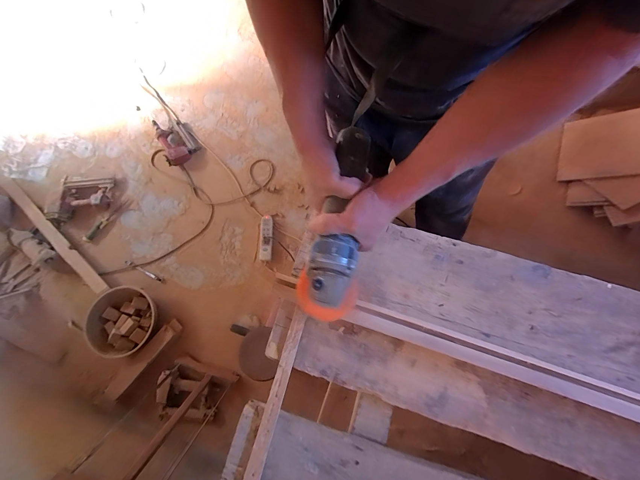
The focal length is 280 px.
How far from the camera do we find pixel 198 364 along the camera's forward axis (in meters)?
1.080

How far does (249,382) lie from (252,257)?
52.9 cm

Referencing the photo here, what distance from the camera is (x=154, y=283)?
1212 millimetres

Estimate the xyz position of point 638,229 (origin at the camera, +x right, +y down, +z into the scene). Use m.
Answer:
(1.397, -0.045, 1.213)

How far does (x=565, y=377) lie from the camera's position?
41.6 cm

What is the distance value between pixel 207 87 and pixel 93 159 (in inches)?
27.16

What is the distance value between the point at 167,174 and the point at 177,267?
476 millimetres

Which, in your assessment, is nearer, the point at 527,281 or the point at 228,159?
the point at 527,281

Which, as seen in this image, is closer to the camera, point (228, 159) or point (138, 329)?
point (138, 329)

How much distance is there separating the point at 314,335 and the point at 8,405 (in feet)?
4.302

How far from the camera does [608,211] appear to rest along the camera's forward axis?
1.174 m

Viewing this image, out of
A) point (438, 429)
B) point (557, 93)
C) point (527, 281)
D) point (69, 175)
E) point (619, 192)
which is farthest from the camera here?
point (69, 175)

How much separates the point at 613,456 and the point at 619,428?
0.043 m

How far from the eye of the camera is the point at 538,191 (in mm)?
1296

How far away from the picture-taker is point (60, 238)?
3.997ft

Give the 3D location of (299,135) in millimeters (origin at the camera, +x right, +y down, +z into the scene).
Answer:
(-28, -142, 375)

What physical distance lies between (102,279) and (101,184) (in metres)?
0.473

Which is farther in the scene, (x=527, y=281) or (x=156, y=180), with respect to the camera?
(x=156, y=180)

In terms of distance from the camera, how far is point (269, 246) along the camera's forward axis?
48.61 inches

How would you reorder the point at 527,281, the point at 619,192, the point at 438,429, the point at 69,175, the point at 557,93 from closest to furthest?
the point at 557,93, the point at 527,281, the point at 438,429, the point at 619,192, the point at 69,175

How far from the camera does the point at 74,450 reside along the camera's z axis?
965 mm

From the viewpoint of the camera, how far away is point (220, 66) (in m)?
1.569

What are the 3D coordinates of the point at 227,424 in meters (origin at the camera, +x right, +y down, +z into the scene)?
(-0.357, 0.713, 1.069)
